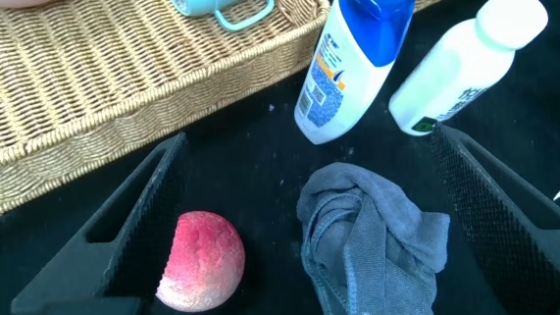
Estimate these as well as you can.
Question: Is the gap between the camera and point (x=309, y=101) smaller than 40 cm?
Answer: yes

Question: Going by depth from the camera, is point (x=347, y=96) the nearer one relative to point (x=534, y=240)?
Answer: no

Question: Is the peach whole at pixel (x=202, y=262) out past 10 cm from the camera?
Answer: yes

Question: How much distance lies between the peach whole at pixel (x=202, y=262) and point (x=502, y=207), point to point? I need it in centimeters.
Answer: 16.6

